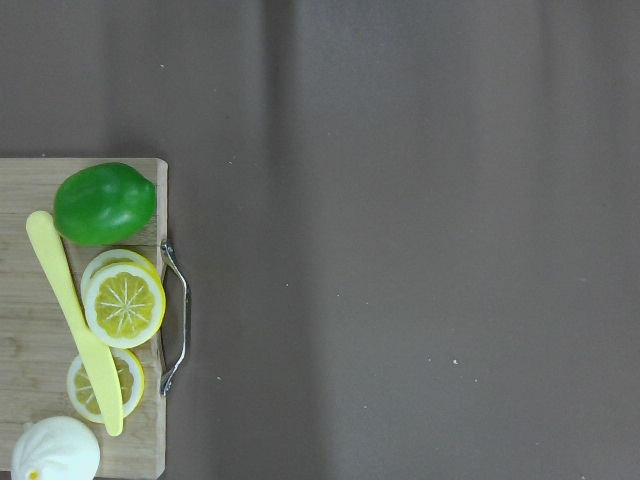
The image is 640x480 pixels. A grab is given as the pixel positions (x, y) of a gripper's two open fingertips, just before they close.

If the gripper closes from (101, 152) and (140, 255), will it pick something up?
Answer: Yes

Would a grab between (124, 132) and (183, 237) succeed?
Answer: No

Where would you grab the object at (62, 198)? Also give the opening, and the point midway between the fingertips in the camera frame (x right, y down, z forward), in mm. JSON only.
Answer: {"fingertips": [[91, 162], [137, 252]], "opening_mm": 71, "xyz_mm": [-144, -22, 323]}

